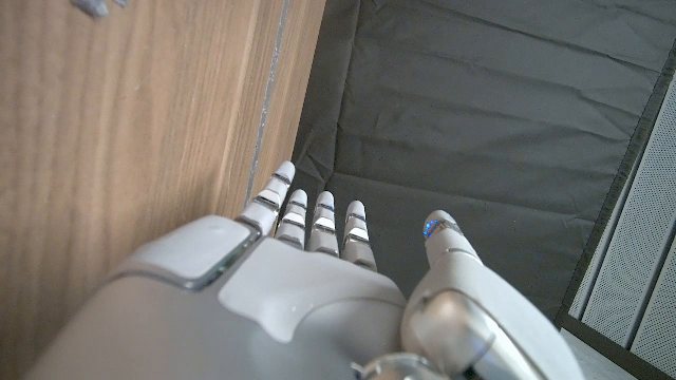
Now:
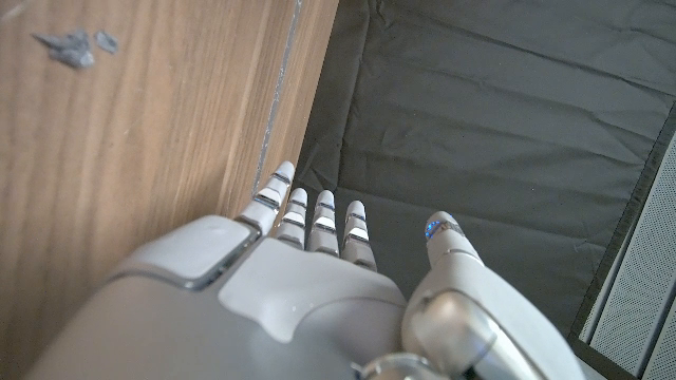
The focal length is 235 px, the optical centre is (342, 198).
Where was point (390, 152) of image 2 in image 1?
[384, 136]
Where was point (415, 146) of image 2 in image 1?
[409, 129]
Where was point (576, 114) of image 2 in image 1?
[564, 92]
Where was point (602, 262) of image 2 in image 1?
[591, 236]
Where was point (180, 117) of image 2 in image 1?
[183, 81]
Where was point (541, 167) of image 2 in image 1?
[531, 146]
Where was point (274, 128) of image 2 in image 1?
[270, 108]
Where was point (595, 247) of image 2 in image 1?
[584, 222]
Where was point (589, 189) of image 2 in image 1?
[578, 166]
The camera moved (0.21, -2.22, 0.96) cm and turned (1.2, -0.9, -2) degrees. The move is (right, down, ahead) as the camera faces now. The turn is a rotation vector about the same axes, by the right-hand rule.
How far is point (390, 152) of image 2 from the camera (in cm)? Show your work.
Match in image 1: (384, 136)
Lens distortion: small
With the camera's turn undone = (384, 136) rotated by (-1.2, 0.9, 2) degrees = (390, 143)
Shift in y = 143 - 152 = -9 px, too small to triangulate
Depth by eye ~ 56.5 cm
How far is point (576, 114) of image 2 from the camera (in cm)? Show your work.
Match in image 1: (564, 92)
Lens distortion: small, but non-square pixels can throw off triangulation
Depth by eye ~ 56.7 cm
